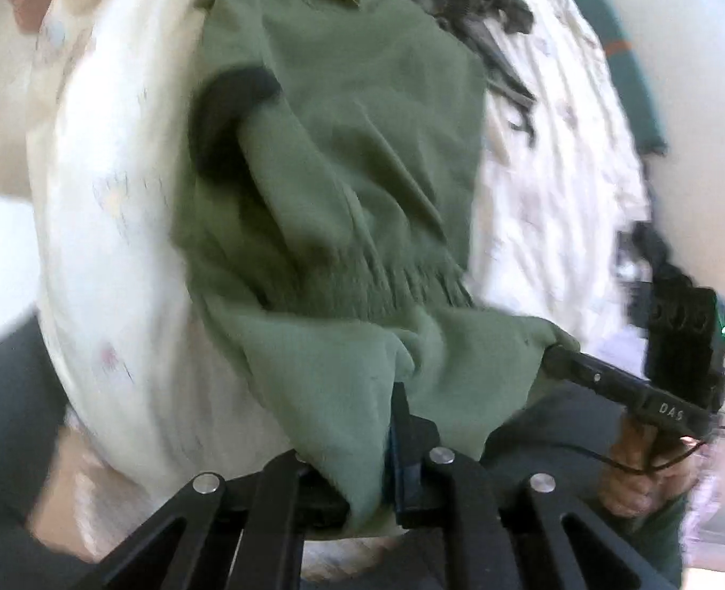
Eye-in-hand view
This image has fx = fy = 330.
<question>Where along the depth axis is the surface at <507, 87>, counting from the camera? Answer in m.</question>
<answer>roughly 0.389 m</answer>
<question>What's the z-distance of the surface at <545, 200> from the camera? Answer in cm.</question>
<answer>roughly 43.1 cm</answer>
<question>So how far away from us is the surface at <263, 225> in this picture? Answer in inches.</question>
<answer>roughly 6.8 in</answer>
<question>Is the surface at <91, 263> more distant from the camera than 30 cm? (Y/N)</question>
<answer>N</answer>
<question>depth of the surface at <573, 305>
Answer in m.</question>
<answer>roughly 0.482 m</answer>
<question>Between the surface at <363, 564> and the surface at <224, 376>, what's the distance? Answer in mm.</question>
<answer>roughly 282 mm</answer>
